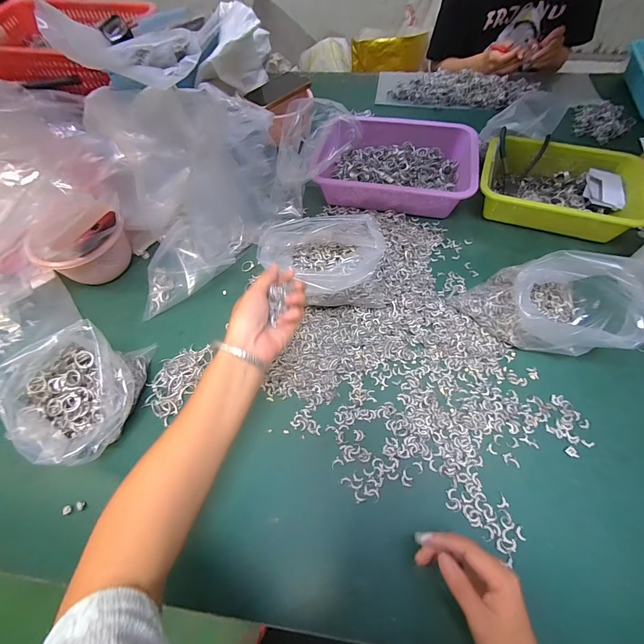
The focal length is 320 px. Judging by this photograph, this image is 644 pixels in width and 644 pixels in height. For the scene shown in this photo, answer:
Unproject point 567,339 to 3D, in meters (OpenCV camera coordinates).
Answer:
(0.322, 0.023, 0.419)

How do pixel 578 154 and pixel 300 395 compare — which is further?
pixel 578 154

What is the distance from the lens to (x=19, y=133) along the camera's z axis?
547 millimetres

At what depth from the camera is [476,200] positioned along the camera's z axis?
0.629m

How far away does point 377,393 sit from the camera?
17.71 inches

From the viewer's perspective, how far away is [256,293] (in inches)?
13.13

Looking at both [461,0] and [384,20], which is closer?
[461,0]

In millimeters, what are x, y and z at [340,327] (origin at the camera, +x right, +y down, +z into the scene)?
(29, 8, 500)

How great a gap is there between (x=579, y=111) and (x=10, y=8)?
1508 millimetres

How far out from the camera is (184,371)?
469mm

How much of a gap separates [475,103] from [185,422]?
3.258 feet

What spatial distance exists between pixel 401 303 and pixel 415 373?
0.368 ft

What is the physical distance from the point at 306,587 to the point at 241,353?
0.269m

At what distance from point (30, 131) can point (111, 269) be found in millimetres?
280

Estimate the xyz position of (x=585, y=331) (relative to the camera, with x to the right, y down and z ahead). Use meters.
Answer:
(0.342, 0.012, 0.414)

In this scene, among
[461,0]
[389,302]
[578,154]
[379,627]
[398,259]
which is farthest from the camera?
[461,0]

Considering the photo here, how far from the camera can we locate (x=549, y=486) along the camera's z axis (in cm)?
38.3

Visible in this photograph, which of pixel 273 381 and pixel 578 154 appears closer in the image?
pixel 273 381

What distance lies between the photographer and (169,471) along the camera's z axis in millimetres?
270

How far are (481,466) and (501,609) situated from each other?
14.4 cm

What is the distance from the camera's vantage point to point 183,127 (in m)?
0.646

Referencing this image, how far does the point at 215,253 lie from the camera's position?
1.875 feet

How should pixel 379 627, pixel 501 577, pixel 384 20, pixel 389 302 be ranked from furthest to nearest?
pixel 384 20 → pixel 389 302 → pixel 379 627 → pixel 501 577
